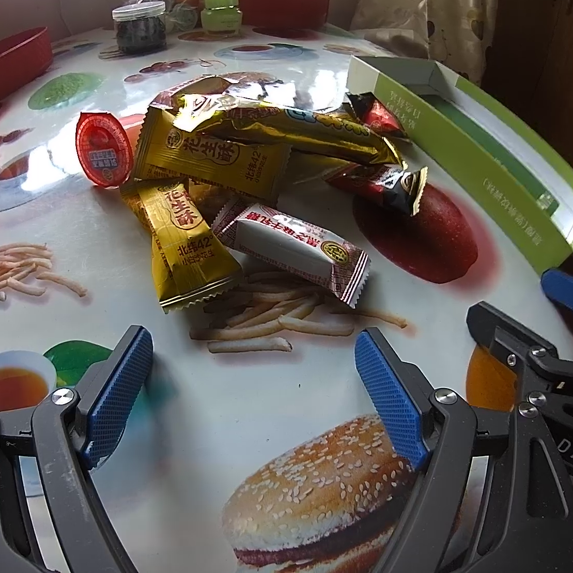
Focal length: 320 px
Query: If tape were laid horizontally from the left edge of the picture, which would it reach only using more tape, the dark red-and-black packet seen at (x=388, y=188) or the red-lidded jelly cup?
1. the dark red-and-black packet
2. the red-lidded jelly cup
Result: 1. the dark red-and-black packet
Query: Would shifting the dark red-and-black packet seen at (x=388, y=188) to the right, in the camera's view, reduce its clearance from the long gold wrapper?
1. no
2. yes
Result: 1. no
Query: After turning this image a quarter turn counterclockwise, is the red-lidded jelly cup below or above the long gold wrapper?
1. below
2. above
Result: 1. below
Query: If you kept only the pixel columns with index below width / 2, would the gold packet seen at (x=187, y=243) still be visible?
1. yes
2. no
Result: 1. yes
